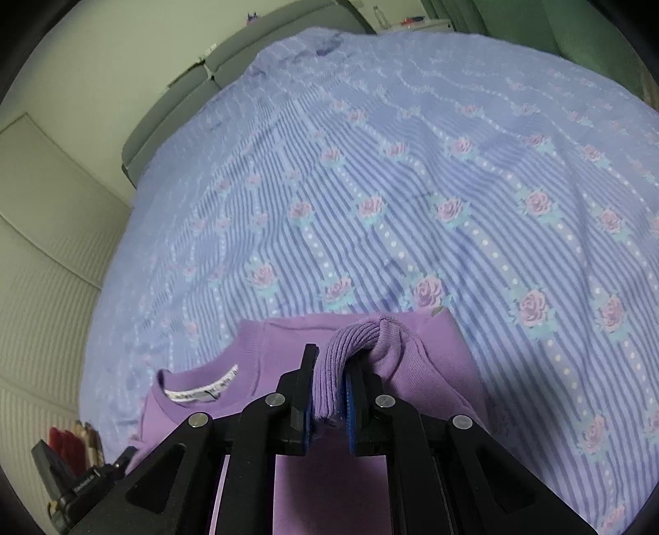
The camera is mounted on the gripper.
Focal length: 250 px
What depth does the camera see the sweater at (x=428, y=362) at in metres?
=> 0.099
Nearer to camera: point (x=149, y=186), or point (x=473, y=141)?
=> point (x=473, y=141)
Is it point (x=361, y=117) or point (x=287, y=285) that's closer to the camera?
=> point (x=287, y=285)
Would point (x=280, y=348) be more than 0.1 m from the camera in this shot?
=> Yep
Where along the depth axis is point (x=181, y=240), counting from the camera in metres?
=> 0.320
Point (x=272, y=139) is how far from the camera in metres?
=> 0.321
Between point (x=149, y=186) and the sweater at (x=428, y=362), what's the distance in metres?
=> 1.334
